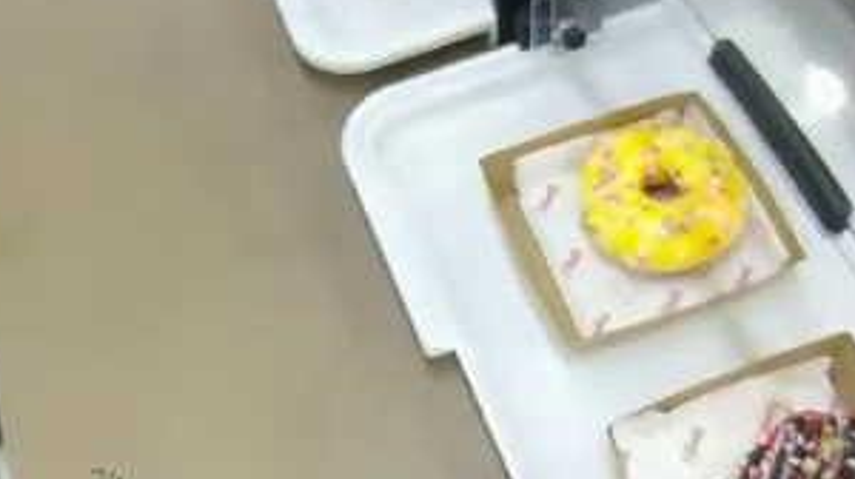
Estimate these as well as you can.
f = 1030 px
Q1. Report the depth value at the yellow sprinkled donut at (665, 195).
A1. Somewhere near 57.5 centimetres.

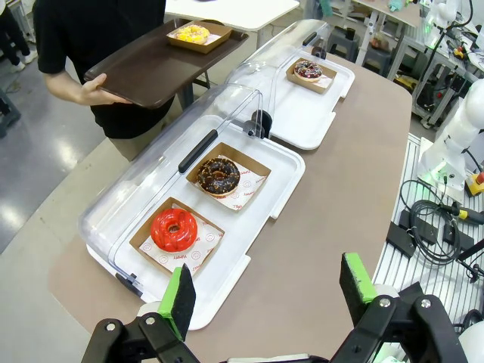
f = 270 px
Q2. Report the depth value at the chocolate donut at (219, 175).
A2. Somewhere near 59.5 centimetres.

